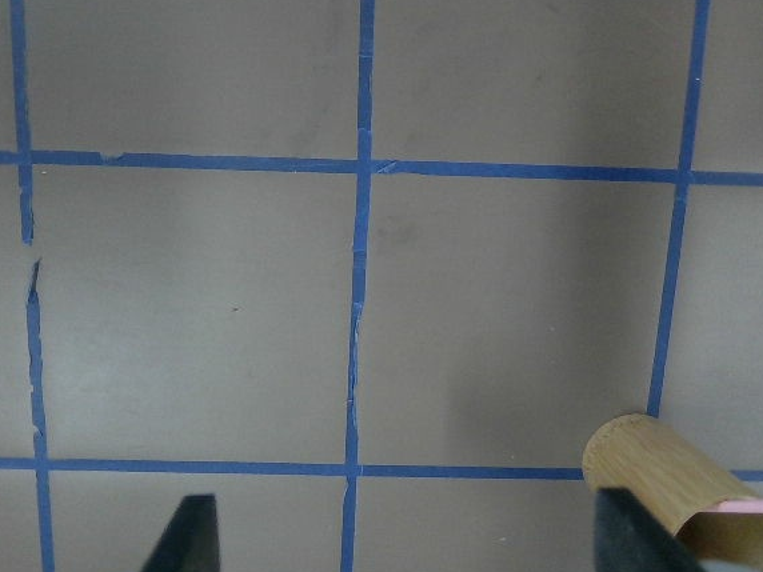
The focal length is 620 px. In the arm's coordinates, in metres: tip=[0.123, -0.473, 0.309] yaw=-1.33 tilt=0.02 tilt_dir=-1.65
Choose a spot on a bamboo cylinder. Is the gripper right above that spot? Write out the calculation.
Bamboo cylinder: at (667, 482)
Going straight down, the gripper lands at: (364, 307)
Gap right in the picture: about 0.193 m
Gap up in the picture: about -0.105 m
Picture right, in the arm's axes = (cos(yaw), sin(yaw)) = (cos(-1.33), sin(-1.33)) = (0.238, -0.971)
Picture up, in the arm's axes = (-sin(yaw), cos(yaw)) = (0.971, 0.238)
Move = gap right * picture right + gap up * picture up = 0.193 * (0.238, -0.971) + (-0.105) * (0.971, 0.238) = (-0.056, -0.212) m
New position = tip + move = (0.123, -0.473) + (-0.056, -0.212) = (0.067, -0.685) m
Distance to move = sqrt((-0.056)^2 + (-0.212)^2) = 0.219 m
Lined up (within 0.02 m)? 0.219 >= 0.02, so no
